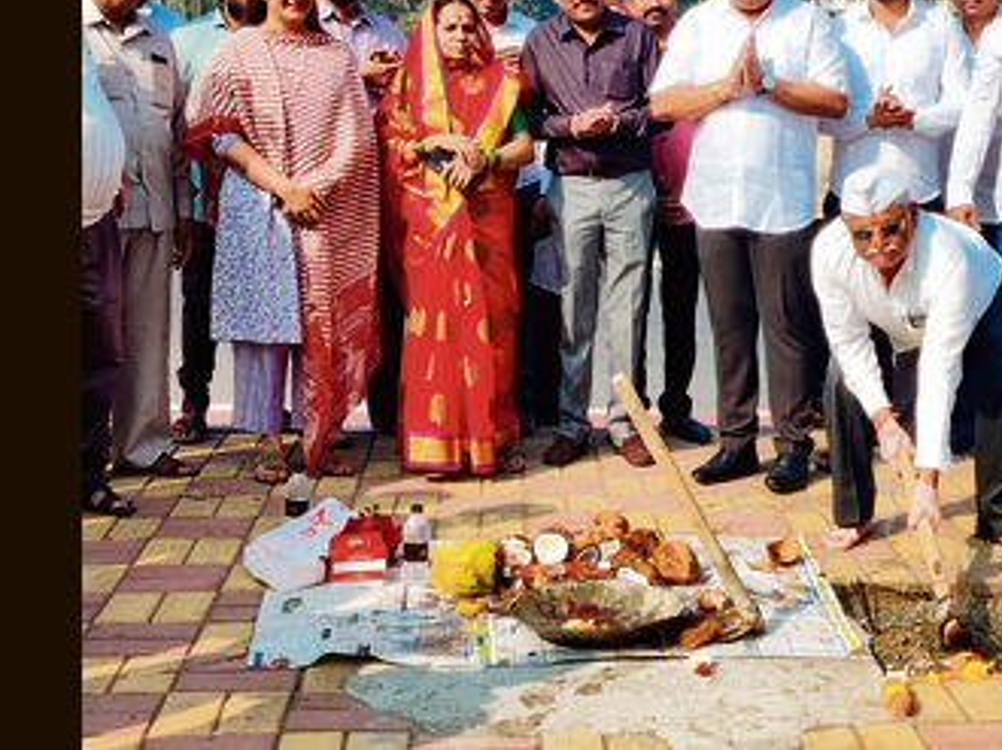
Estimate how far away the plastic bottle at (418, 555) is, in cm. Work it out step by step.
Edges: (416, 502), (416, 607)
True span ~ 30.8 cm
Span in the image = 607 - 502 = 105 px
Focal length ~ 1670 px
Distance from the camera = focal length * true span / span in the image = 1670 * 30.8 / 105 = 489.9 cm
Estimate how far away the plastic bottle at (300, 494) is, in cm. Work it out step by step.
Edges: (302, 471), (294, 518)
True span ~ 15.0 cm
Span in the image = sqrt((302 - 294)**2 + (518 - 471)**2) = 48 px
Distance from the camera = focal length * true span / span in the image = 1670 * 15.0 / 48 = 521.9 cm
